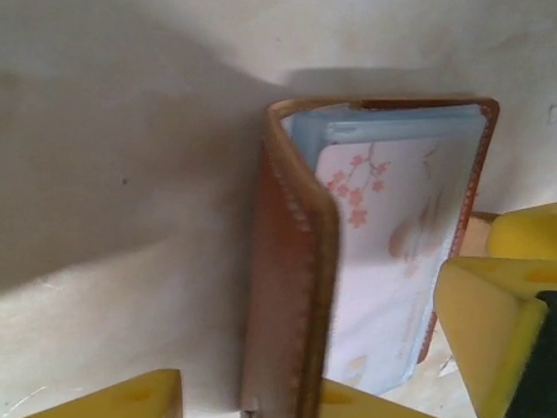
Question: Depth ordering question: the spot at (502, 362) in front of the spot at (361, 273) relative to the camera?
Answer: Yes.

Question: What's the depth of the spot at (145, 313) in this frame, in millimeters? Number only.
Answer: 124

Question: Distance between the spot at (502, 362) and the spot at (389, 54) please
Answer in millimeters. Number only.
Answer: 81

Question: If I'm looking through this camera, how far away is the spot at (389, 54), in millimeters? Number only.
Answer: 137

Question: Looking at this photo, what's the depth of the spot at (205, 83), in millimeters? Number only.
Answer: 109

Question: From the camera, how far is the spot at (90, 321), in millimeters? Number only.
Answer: 115

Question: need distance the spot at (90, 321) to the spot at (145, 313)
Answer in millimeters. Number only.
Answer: 14

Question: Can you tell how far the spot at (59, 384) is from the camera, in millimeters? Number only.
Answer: 117

